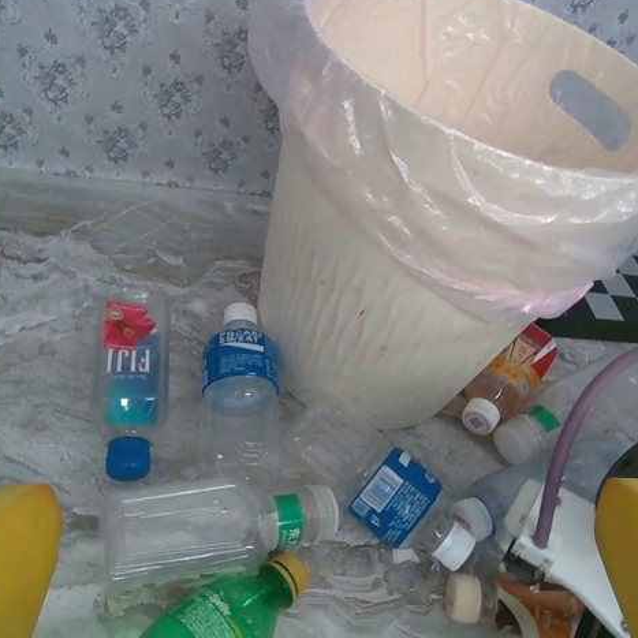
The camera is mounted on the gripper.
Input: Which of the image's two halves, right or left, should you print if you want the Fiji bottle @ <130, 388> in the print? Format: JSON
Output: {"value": "left"}
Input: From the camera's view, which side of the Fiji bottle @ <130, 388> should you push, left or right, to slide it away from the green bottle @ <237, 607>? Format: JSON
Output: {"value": "right"}
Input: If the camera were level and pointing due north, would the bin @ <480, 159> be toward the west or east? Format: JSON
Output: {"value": "east"}
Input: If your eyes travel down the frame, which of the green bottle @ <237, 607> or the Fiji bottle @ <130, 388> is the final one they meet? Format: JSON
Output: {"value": "the green bottle"}
